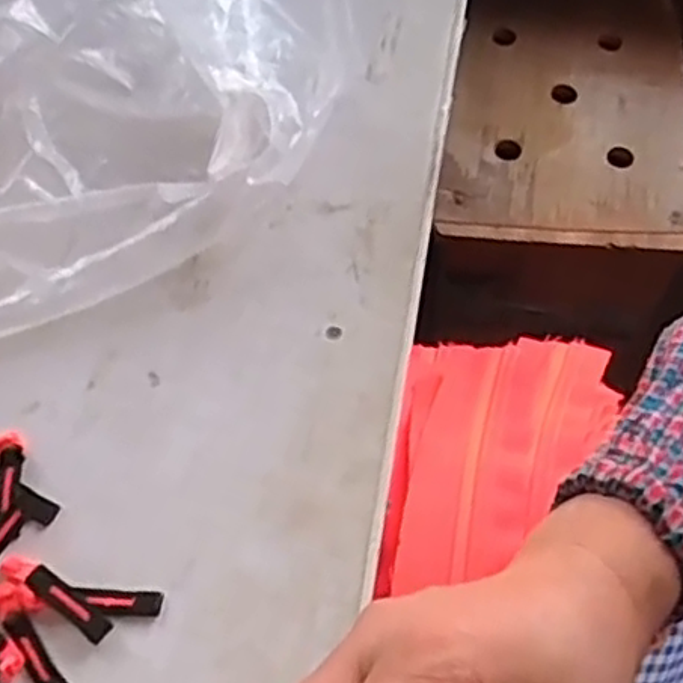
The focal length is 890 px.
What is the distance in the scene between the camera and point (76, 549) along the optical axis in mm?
453

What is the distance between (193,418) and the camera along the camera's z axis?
1.580ft

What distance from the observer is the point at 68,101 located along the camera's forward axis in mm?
586

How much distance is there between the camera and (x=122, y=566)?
0.449 m

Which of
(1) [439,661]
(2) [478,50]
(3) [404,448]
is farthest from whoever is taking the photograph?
(2) [478,50]

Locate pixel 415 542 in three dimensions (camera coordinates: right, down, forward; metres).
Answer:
(0.038, 0.101, 0.449)

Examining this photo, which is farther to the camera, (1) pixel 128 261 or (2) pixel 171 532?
(1) pixel 128 261

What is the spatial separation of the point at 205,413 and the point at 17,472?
9.8cm

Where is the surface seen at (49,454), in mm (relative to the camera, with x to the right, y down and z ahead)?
(-150, 58, 479)

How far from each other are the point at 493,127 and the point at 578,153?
0.082 meters

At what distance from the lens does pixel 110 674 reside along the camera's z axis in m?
0.427

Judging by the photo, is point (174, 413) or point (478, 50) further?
point (478, 50)

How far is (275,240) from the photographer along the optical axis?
538 mm

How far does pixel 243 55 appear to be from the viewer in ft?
1.881

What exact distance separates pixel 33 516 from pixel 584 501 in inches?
11.38

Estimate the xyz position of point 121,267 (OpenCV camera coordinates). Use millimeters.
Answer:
(-125, -43, 527)

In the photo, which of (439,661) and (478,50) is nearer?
(439,661)

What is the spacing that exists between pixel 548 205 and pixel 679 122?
17.4cm

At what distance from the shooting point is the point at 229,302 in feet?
1.693

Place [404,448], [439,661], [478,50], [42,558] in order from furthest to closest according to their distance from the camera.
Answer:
[478,50], [404,448], [42,558], [439,661]

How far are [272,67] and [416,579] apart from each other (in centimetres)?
33.2

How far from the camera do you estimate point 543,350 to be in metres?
0.564

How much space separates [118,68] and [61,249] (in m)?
0.146
